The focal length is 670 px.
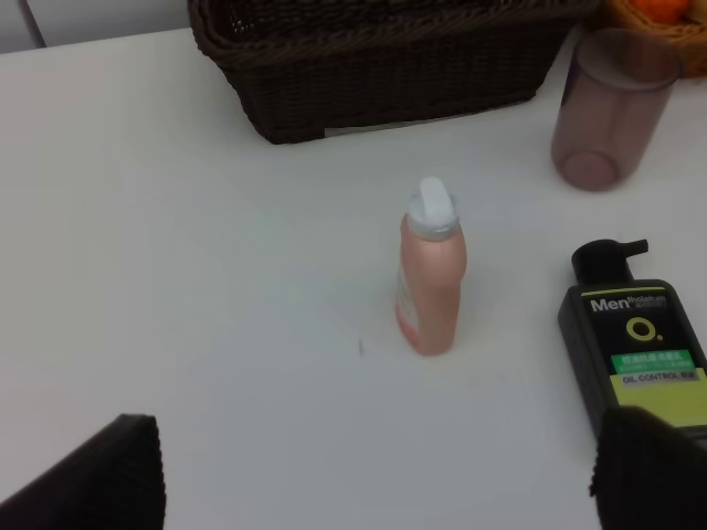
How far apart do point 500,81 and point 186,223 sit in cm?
26.4

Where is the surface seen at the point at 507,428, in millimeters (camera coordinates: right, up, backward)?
(86, -93, -390)

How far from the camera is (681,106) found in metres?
0.551

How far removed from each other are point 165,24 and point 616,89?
455 millimetres

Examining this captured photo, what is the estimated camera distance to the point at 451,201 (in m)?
0.345

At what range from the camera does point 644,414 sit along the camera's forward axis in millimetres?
113

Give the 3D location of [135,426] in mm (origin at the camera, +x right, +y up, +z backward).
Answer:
(-37, -26, -113)

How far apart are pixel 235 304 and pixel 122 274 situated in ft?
0.279

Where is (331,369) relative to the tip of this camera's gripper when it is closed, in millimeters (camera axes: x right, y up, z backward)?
(-20, -32, -292)

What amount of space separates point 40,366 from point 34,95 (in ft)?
0.900

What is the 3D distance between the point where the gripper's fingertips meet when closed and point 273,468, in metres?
0.273

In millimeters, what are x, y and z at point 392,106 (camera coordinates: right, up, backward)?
(26, 127, -523)

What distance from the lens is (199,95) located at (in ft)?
1.890

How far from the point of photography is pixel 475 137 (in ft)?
1.761

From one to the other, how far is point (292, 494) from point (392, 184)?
0.792 ft

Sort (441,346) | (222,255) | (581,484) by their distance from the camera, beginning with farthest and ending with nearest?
(222,255) → (441,346) → (581,484)

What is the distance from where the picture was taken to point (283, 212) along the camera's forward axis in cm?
49.4

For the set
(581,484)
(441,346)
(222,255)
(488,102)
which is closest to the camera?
(581,484)

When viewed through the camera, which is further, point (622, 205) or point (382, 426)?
point (622, 205)

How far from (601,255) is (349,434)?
0.193m

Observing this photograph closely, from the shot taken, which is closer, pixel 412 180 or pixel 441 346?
pixel 441 346

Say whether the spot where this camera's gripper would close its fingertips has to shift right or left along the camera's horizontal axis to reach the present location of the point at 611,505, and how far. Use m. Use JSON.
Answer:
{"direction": "right", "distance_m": 0.040}

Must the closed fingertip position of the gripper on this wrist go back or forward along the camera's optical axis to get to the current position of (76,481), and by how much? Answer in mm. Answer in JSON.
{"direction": "back", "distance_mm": 29}

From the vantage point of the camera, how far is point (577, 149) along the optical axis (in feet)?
1.558

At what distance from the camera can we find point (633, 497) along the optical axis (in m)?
0.107

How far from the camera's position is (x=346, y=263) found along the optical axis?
46.5cm

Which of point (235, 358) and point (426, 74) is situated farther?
point (426, 74)
